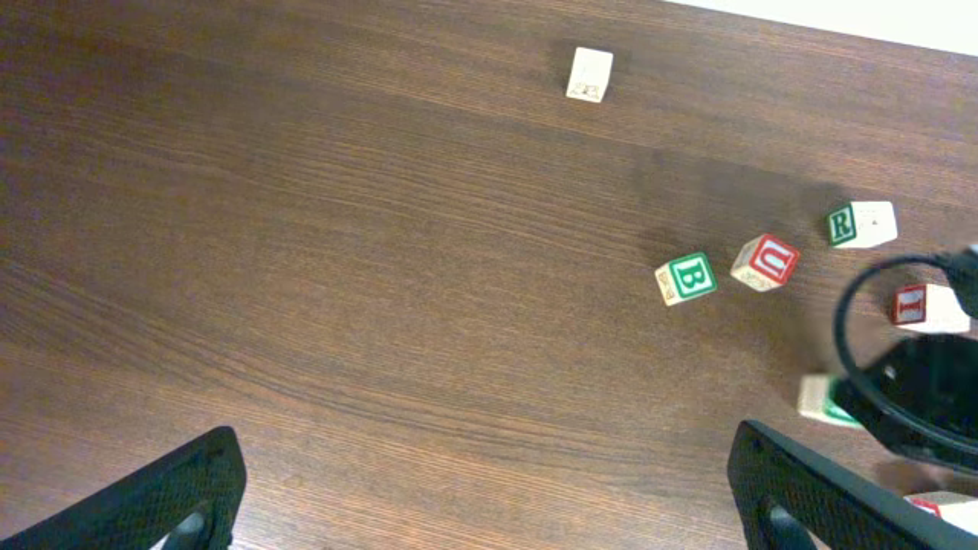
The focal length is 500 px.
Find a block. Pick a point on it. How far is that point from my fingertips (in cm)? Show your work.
Where the fingertips would meet: pixel (484, 451), depth ≈ 9.5 cm
Block: pixel (766, 262), depth ≈ 37.0 cm
Forward = object depth - fingertip depth = 37.0 - 9.5 = 27.5 cm
Right of the fingertips ≈ 20.8 cm
Down from the fingertips ≈ -4.4 cm
Straight-line distance = √(forward² + right² + down²) = √(27.5² + 20.8² + (-4.4)²) = 34.8 cm
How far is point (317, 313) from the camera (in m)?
0.396
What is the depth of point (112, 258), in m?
0.407
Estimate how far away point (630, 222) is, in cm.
41.0
